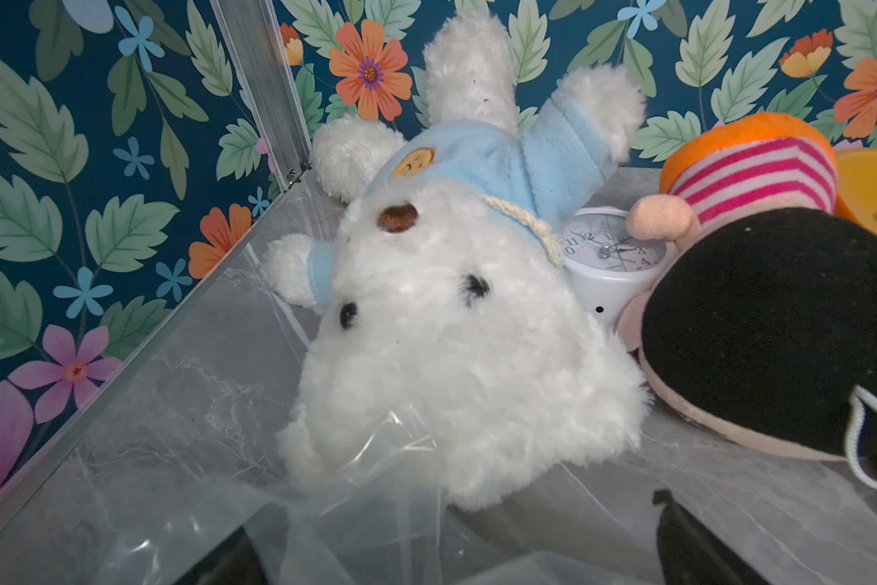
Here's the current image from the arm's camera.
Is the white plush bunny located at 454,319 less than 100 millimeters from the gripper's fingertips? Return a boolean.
True
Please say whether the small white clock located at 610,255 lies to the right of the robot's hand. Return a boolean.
True
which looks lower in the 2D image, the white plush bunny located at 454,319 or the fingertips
The fingertips
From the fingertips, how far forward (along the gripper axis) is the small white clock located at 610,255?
Approximately 6.1 inches
